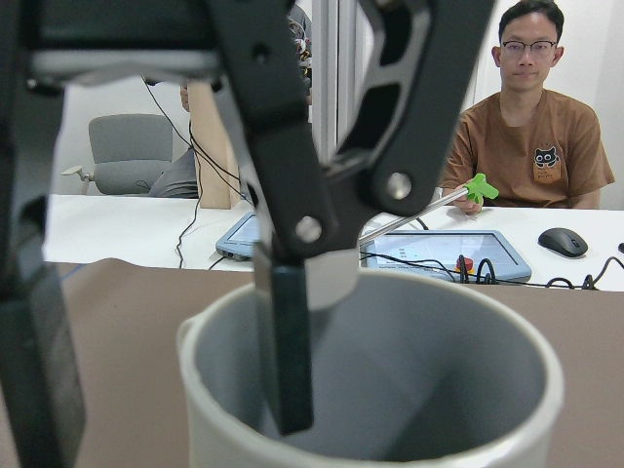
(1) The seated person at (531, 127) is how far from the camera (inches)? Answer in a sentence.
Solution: It's 56.5 inches away.
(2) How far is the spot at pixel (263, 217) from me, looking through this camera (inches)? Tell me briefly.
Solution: 3.9 inches, roughly.
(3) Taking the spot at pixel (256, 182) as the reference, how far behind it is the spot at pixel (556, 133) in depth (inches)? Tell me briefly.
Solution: Around 51.9 inches deeper.
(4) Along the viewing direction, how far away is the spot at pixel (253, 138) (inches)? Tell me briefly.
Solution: Close to 3.5 inches.
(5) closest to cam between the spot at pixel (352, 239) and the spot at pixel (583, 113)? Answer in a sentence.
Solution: That's the spot at pixel (352, 239).
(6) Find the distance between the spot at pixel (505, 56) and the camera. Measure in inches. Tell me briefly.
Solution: Approximately 54.5 inches.
